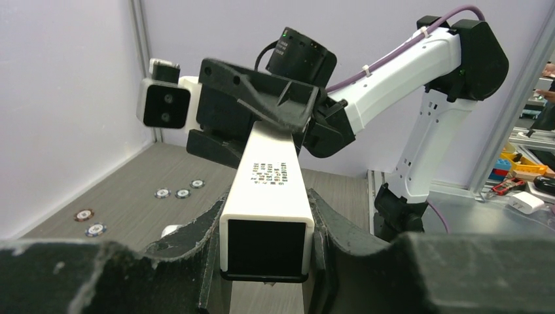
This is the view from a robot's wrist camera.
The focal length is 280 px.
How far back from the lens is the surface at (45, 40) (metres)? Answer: 0.595 metres.
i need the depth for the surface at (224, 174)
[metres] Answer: 0.824 metres.
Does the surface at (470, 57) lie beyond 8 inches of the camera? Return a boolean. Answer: True
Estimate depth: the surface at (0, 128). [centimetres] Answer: 54.3 centimetres.
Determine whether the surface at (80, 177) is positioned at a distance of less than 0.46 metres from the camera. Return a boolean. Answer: False
